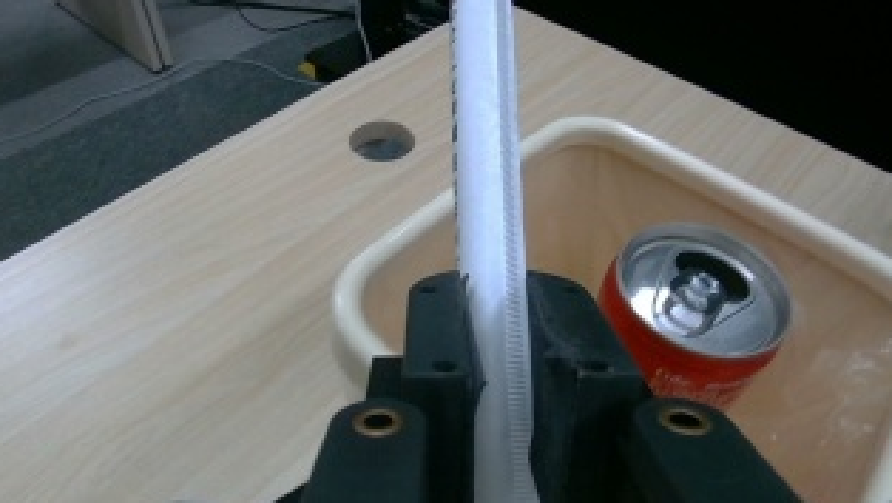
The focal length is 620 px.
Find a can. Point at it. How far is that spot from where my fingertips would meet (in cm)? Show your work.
Where the fingertips would meet: at (498, 325), depth ≈ 11.4 cm
Can: at (694, 291), depth ≈ 19.1 cm
Forward = object depth − fingertip depth = 19.1 − 11.4 = 7.7 cm
Right of the fingertips ≈ 6.7 cm
Down from the fingertips ≈ -0.5 cm
Distance = √(forward² + right² + down²) = √(7.7² + 6.7² + (-0.5)²) = 10.2 cm
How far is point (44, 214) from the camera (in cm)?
130.9
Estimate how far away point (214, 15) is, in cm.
185.1
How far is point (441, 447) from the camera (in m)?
0.078
